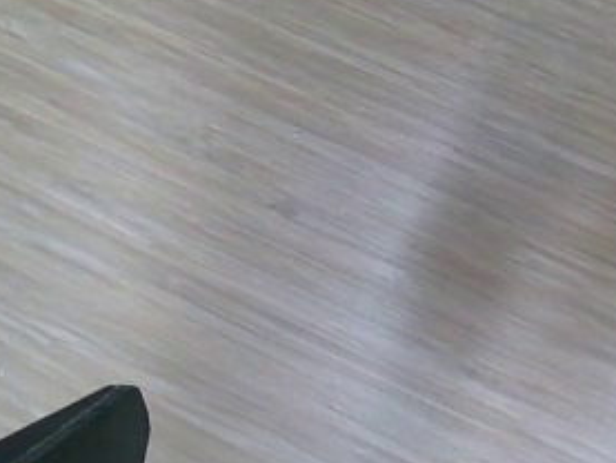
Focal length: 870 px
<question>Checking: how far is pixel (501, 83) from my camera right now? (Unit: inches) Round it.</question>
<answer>10in</answer>
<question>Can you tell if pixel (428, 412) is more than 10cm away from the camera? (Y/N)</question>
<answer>Y</answer>
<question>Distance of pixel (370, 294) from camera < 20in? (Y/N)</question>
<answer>Y</answer>
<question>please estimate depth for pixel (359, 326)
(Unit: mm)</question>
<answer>281mm</answer>
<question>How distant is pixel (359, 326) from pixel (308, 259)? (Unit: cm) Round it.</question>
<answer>3cm</answer>
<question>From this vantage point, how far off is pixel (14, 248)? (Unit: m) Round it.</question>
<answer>0.32m</answer>
